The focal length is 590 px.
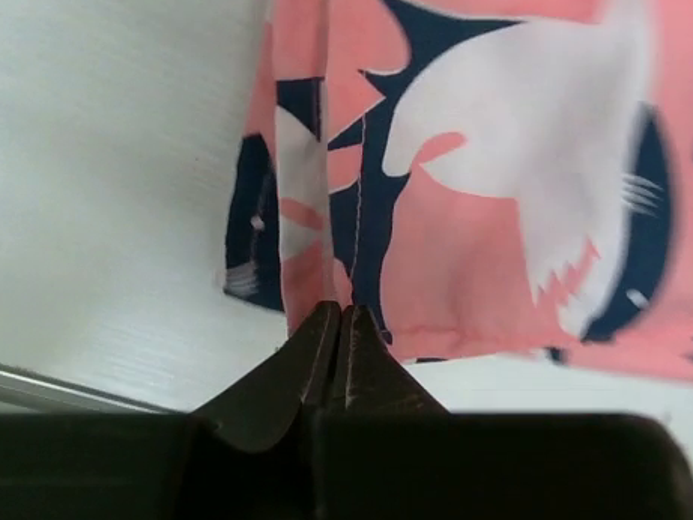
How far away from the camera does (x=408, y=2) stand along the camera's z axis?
0.524 ft

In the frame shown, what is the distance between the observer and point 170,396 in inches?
10.58

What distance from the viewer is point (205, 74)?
6.77 inches

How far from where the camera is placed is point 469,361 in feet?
0.829

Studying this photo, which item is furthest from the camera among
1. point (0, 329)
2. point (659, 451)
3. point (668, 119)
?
point (0, 329)

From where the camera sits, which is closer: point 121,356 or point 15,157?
point 15,157

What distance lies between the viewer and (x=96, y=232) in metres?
0.208

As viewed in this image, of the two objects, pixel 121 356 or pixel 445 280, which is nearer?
pixel 445 280

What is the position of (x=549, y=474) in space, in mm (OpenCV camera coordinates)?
(11, 12, 32)

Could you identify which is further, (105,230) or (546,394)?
(546,394)

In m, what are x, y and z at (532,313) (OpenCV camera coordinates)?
(0.071, 0.020, 0.223)

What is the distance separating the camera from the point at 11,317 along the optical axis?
9.24 inches

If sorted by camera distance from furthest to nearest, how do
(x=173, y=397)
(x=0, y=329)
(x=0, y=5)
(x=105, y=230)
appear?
(x=173, y=397) → (x=0, y=329) → (x=105, y=230) → (x=0, y=5)

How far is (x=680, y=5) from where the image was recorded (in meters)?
0.162

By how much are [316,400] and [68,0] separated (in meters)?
0.134

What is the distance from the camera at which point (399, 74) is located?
0.171 meters

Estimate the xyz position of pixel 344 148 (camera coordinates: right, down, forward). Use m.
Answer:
(0.000, -0.035, 0.183)

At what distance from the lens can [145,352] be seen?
249mm

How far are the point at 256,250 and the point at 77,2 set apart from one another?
0.092 metres

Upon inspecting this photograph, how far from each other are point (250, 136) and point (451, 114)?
62 mm

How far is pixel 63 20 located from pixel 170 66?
30 mm

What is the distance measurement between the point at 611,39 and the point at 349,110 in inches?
3.10

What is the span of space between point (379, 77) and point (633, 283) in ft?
0.409
